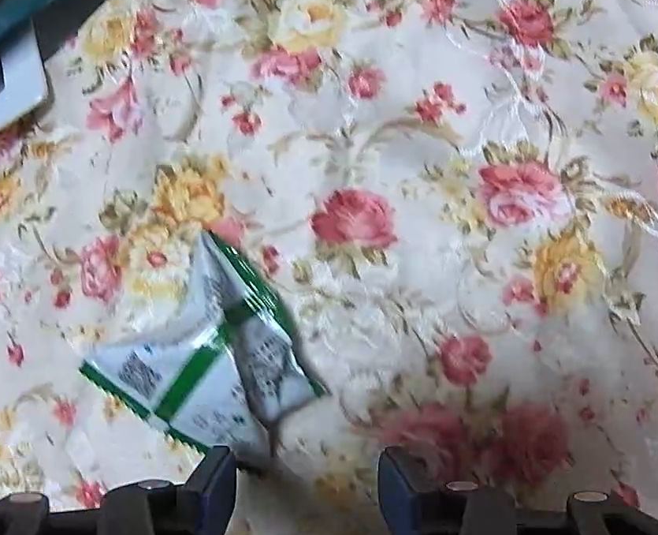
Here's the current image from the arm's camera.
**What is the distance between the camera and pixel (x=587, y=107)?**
18.5 centimeters

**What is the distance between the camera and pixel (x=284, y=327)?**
17.9 centimeters

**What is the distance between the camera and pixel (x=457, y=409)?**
16.9 centimeters

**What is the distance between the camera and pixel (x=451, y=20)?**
19.7 centimeters

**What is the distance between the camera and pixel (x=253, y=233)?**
19.2 centimeters

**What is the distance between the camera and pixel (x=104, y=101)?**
21.9 centimeters

